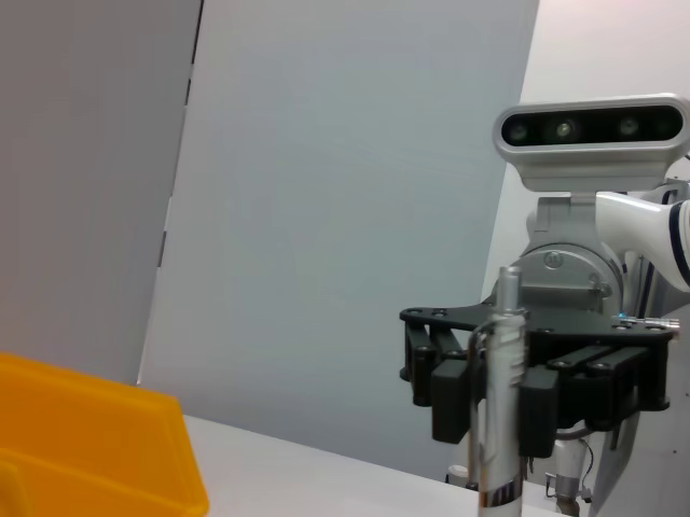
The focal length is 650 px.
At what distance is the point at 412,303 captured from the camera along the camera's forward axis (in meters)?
0.78

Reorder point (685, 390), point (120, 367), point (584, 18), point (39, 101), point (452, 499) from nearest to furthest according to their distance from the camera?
point (39, 101)
point (452, 499)
point (120, 367)
point (685, 390)
point (584, 18)

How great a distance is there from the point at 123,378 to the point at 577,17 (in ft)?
6.97

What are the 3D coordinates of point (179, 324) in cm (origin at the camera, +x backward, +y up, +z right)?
(-79.4, -7.7, -19.0)

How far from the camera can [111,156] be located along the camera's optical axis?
0.65 m

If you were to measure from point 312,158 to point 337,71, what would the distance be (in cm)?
10.5

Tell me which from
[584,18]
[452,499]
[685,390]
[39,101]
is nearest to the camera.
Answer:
[39,101]

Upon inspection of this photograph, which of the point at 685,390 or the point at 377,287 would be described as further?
the point at 685,390

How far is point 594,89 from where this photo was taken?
90.96 inches

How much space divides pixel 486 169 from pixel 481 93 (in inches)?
3.53

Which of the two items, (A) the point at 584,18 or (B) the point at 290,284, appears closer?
(B) the point at 290,284

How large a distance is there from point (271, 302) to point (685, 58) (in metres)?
2.08

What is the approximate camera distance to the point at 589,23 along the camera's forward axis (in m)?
2.30

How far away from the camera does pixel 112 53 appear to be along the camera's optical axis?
61.5cm

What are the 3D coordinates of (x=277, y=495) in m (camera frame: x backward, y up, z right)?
(-0.582, -0.208, -0.053)

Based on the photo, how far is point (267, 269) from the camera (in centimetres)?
78.4

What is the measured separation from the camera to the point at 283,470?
64.0 cm

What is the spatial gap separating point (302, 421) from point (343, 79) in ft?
1.35

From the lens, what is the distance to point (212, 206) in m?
0.78

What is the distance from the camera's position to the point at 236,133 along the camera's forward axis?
77.5 cm

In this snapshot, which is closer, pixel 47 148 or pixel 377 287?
pixel 47 148

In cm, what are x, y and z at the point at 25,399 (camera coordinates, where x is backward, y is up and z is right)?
(-42.8, -8.9, -20.1)

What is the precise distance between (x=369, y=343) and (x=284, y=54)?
355mm
